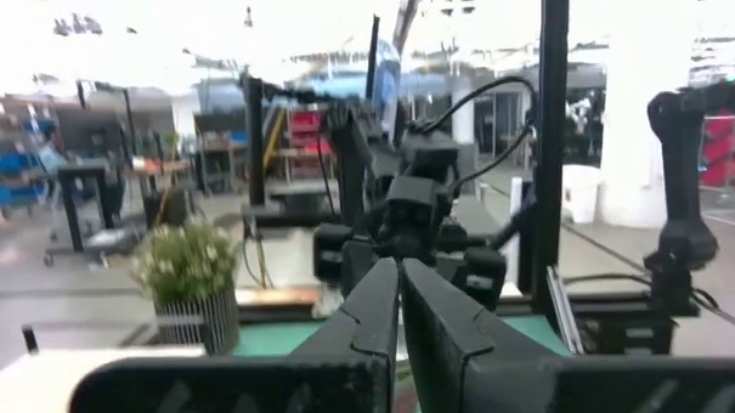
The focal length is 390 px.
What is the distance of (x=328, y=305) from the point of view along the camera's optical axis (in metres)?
0.824

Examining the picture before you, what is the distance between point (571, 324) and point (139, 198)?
5172mm

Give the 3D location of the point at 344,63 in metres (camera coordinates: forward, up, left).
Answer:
(4.677, 1.699, 0.278)

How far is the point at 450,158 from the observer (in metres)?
0.415

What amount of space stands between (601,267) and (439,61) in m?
2.852

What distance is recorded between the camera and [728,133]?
443.9 centimetres

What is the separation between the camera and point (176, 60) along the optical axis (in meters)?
4.517

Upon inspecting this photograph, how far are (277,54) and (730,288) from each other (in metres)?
4.753

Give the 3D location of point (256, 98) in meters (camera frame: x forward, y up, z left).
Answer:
(1.191, 0.327, 0.337)

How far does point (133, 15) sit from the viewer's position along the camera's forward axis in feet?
14.146

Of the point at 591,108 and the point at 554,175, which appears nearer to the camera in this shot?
the point at 554,175

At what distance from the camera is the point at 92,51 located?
14.130ft

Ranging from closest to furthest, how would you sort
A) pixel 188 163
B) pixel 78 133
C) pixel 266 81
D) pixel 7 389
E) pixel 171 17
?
pixel 7 389, pixel 266 81, pixel 78 133, pixel 171 17, pixel 188 163

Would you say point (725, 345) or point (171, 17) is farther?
point (171, 17)

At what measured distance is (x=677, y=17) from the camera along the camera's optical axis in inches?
140.07

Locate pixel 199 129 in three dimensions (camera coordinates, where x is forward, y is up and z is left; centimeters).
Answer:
(484.4, 95.7, 208.3)

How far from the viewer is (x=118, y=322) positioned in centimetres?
261.6

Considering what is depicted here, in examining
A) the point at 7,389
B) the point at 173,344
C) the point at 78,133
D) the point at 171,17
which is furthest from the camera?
the point at 171,17

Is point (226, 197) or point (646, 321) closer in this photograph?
point (646, 321)

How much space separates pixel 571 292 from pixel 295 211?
75.5 centimetres

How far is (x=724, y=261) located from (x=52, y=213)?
7046 millimetres

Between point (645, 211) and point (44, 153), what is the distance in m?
6.533

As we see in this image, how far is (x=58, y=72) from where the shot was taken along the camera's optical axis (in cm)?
428.5
